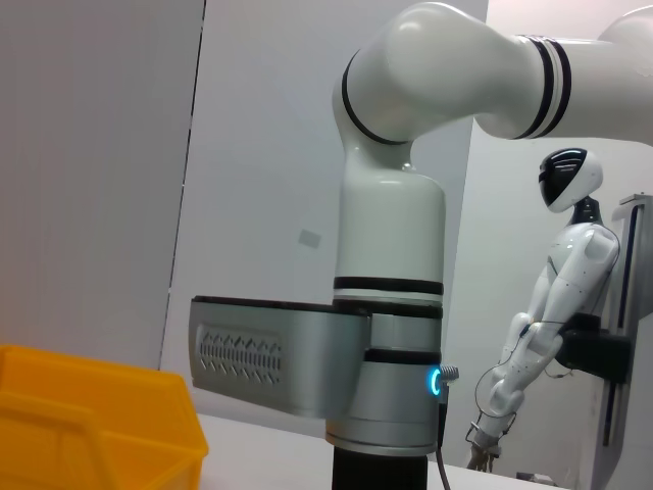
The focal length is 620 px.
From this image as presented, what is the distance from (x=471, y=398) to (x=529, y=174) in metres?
0.86

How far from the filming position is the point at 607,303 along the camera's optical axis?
1.97 m

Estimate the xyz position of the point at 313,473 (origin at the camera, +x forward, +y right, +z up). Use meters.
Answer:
(0.693, -0.007, -0.250)

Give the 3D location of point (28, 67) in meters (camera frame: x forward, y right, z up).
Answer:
(0.582, -0.270, 0.167)

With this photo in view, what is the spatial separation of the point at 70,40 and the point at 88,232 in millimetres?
204

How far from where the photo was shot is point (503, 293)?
7.642 feet

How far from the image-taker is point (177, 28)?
837 millimetres

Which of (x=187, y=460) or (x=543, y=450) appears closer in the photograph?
(x=187, y=460)

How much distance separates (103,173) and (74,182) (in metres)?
0.05

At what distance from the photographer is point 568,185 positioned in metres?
1.96

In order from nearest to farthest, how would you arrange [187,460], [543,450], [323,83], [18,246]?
1. [187,460]
2. [18,246]
3. [323,83]
4. [543,450]

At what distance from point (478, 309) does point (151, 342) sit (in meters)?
1.69

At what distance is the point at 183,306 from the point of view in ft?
2.95

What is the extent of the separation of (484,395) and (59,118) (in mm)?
1659

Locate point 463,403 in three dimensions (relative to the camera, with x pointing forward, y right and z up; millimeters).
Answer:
(2335, 537, -582)

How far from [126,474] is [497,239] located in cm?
198.3

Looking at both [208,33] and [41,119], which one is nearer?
[41,119]

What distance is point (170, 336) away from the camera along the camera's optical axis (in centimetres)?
90.3

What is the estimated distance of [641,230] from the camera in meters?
1.84

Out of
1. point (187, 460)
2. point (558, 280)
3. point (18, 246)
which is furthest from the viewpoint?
point (558, 280)

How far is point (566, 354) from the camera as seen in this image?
1841mm

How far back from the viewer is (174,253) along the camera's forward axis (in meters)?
0.91
